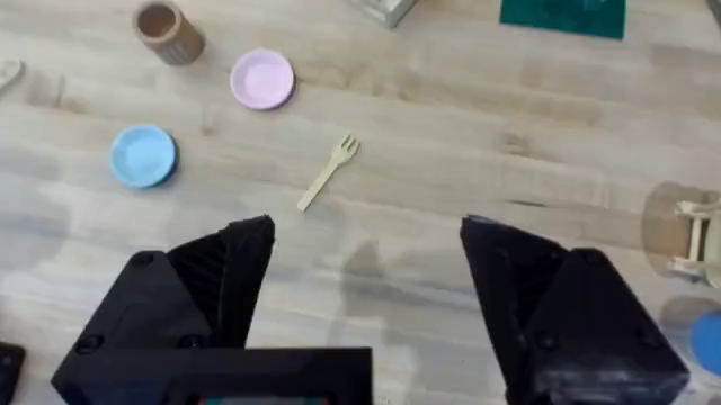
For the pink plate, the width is 8.2 cm.
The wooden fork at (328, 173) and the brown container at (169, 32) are 24.6 cm apart.
